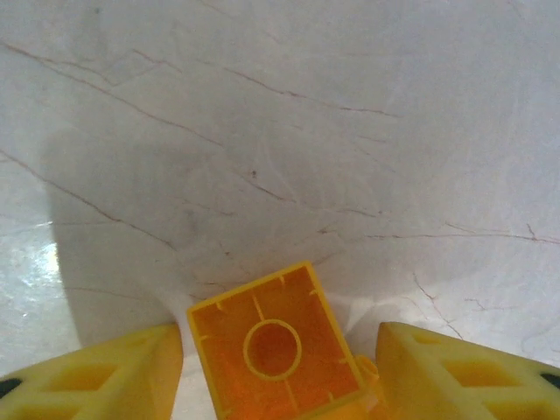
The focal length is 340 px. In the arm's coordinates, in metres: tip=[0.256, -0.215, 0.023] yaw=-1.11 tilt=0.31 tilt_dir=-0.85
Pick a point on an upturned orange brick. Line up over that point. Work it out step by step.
Upturned orange brick: pixel (276, 346)
Going straight down, the gripper lands at: (278, 341)
Offset right in the picture ≈ -0.003 m
Offset up in the picture ≈ 0.004 m
Picture right, in the arm's axes = (cos(yaw), sin(yaw)) = (cos(-1.11), sin(-1.11)) = (0.445, -0.896)
Picture up, in the arm's axes = (-sin(yaw), cos(yaw)) = (0.896, 0.445)
Move = offset right × picture right + offset up × picture up = -0.003 × (0.445, -0.896) + 0.004 × (0.896, 0.445) = (0.002, 0.004) m
Goal = tip + move = (0.256, -0.215) + (0.002, 0.004) = (0.258, -0.211) m
Length of the move = √(0.002² + 0.004²) = 0.004 m
Lined up before the move (within 0.02 m)? 0.004 < 0.02, so yes
